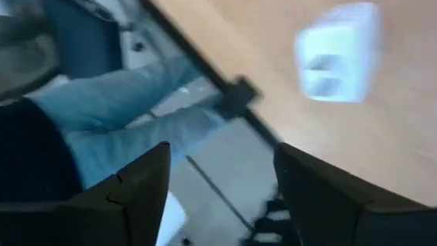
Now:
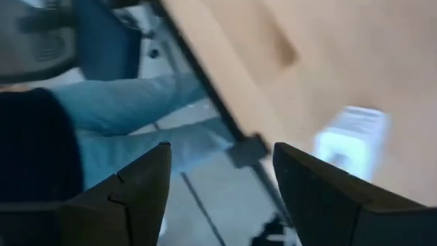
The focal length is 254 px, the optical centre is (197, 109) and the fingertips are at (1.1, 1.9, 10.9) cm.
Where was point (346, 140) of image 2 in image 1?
[331, 34]
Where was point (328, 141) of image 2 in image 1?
[313, 48]
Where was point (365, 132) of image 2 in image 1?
[352, 20]
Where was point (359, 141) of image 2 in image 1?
[346, 30]
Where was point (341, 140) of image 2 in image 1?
[325, 36]
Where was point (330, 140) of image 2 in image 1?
[314, 44]
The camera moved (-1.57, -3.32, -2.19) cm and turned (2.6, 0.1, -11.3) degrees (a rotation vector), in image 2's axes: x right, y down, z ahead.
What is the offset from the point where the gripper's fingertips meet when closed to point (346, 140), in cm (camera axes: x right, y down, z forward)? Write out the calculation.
Same point in image 1: (331, 34)
Lens distortion: small
Corrected for the turn = (331, 34) rotated by (-2.6, -0.1, 11.3) degrees = (340, 74)
Shift in y = 74 - 140 = -66 px
Pixels from centre = 74 - 109 = -35 px
Depth = (focal length * move down - pixels from centre * move ahead) / shift = (254 * (-3.32) - (-35) * (-2.19)) / (-66) = (-843.28 - 76.65) / (-66) = -919.93 / (-66) = 13.9 cm
Right of the camera = (x - centre x) * depth / focal length = (346 - 197) * 13.9 / 254 = 8.2 cm
Down from the camera = (y - centre y) * depth / focal length = (140 - 109) * 13.9 / 254 = 1.7 cm
From the fingertips = (right, down, depth) - fingertips = (8.2, 1.7, 13.9) - (1.1, 1.9, 10.9) = (7.1, -0.2, 3.0) cm
If I closed now, would that point be between the fingertips? no
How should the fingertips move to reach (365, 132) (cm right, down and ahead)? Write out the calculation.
Same point in image 1: (352, 20)
Lens distortion: small
Corrected for the turn = (352, 20) rotated by (-2.6, -0.1, 11.3) degrees = (363, 64)
Shift in y = 64 - 132 = -68 px
Pixels from centre = 64 - 109 = -45 px
Depth = (focal length * move down - pixels from centre * move ahead) / shift = (254 * (-3.32) - (-45) * (-2.19)) / (-68) = (-843.28 - 98.55) / (-68) = -941.83 / (-68) = 13.9 cm
Right of the camera = (x - centre x) * depth / focal length = (365 - 197) * 13.9 / 254 = 9.2 cm
Down from the camera = (y - centre y) * depth / focal length = (132 - 109) * 13.9 / 254 = 1.3 cm
From the fingertips = (right, down, depth) - fingertips = (9.2, 1.3, 13.9) - (1.1, 1.9, 10.9) = (8.1, -0.6, 3.0) cm
If I closed now, would that point be between the fingertips? no
